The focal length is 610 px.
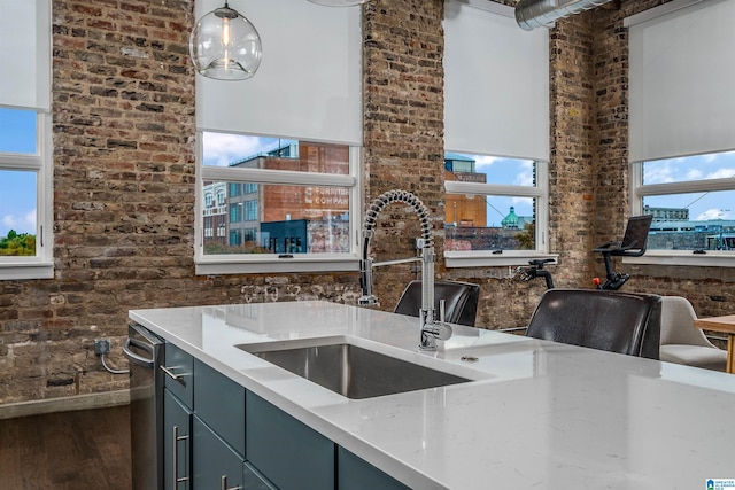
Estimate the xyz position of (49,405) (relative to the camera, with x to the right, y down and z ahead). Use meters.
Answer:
(-2.13, 1.08, 4.09)

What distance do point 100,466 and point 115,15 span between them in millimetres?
3016

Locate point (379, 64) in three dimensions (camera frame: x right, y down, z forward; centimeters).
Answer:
(11, -159, 537)

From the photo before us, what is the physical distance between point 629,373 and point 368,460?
759 millimetres

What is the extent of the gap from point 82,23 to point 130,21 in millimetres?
322

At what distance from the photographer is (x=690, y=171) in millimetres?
6016

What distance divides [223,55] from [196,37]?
14 centimetres

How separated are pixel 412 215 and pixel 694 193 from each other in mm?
2820

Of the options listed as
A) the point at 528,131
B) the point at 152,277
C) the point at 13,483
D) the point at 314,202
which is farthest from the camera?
the point at 528,131

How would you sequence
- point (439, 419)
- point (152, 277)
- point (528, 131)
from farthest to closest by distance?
point (528, 131) > point (152, 277) > point (439, 419)

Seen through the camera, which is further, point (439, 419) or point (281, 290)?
point (281, 290)

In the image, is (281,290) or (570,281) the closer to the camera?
(281,290)

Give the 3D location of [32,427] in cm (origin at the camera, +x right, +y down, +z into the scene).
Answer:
(-211, 115, 383)

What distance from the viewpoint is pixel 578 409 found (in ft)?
3.62

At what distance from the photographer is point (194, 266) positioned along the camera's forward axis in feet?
15.0

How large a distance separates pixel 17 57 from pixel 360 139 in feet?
8.60

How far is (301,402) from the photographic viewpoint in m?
1.17

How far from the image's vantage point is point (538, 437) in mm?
945

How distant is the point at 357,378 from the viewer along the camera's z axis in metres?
1.98

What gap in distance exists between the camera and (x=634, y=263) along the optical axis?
6359 mm

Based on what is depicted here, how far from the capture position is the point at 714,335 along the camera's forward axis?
18.7ft

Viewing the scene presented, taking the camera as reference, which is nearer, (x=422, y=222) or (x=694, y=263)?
(x=422, y=222)

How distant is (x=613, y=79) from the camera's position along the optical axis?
662cm
